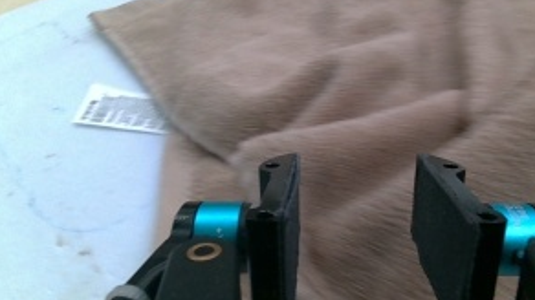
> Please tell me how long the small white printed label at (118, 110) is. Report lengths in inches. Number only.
1.8
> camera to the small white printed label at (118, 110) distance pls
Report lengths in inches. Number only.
9.2
